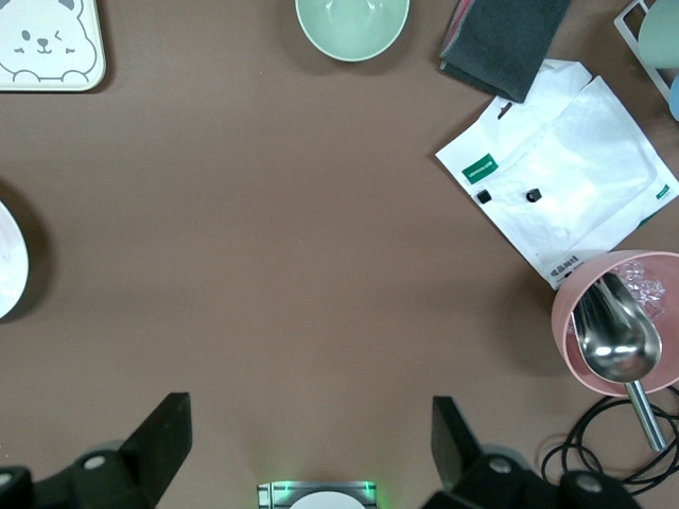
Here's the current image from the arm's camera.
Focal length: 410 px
Q: How far to the left or right of where the gripper is pointing is the green bowl @ (352,31) in centimeters? Answer in JSON. Use signs: + is left.
A: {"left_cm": -2.6}
Q: How far forward must the end effector still travel before its fingertips draw even with the green bowl @ (352,31) in centimeters? Answer in JSON.
A: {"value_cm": 34.2}
Q: Homework: given the wrist camera view, must the robot's hand move up or down to point directly at the green bowl @ (352,31)? Answer in JSON.
A: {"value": "up"}
